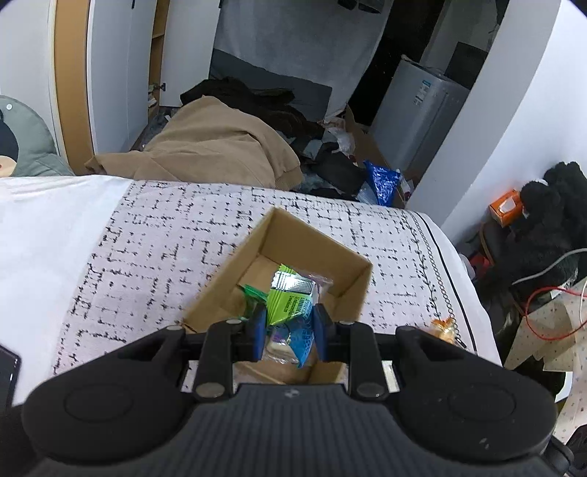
**Which is the more faraway one, the patterned bedspread at pixel (153, 235) or the spot at pixel (117, 288)?**
As for the patterned bedspread at pixel (153, 235) and the spot at pixel (117, 288), the farther away is the patterned bedspread at pixel (153, 235).

**The spot at pixel (378, 21) or the spot at pixel (449, 294): which one is nearer the camera?**
Of the spot at pixel (378, 21) and the spot at pixel (449, 294), the one in front from the camera's view is the spot at pixel (449, 294).

**Range to the open cardboard box at pixel (312, 253)?**
From where the picture was taken, the open cardboard box at pixel (312, 253) is about 37.1 centimetres away.

**Farther one, the spot at pixel (358, 371) or the spot at pixel (516, 169)?**
Seen from the camera, of the spot at pixel (358, 371) and the spot at pixel (516, 169) the further one is the spot at pixel (516, 169).

**The spot at pixel (177, 273) vs the spot at pixel (445, 300): is the first one nearer the camera? Reply YES or NO.**
YES.

**What's the as-the-crow-flies distance from the patterned bedspread at pixel (153, 235) to the open cardboard box at pixel (312, 253)?**
Between the patterned bedspread at pixel (153, 235) and the open cardboard box at pixel (312, 253), the distance is 24.4 centimetres.

